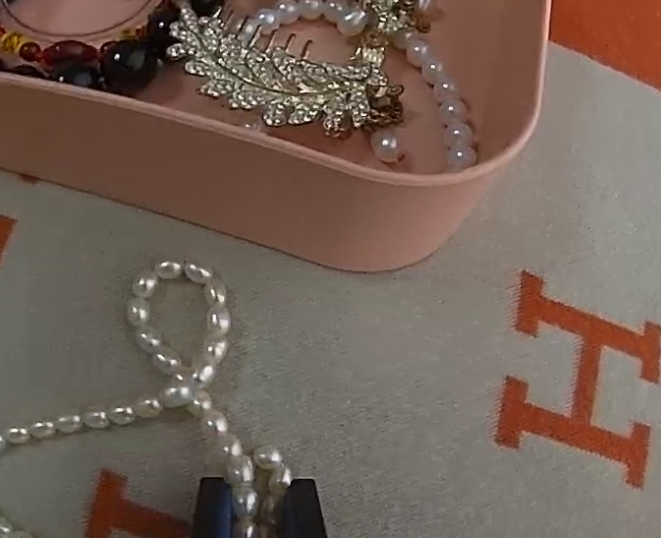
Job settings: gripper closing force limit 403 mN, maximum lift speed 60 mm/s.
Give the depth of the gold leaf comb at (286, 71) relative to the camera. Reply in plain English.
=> Roughly 18.1 cm.
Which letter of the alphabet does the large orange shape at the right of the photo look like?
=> H
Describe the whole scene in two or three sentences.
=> A pink tray holding jewelry, including a sparkly leaf-shaped piece, dark beads and pearly beads, sits on a grey fabric with orange designs. In front of it, a strand of white pearly beads lies in a loop on the fabric. Two dark gripper fingers at the bottom edge are on either side of part of the strand.
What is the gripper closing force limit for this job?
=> 403 mN
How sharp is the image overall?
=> Slightly soft and a bit grainy
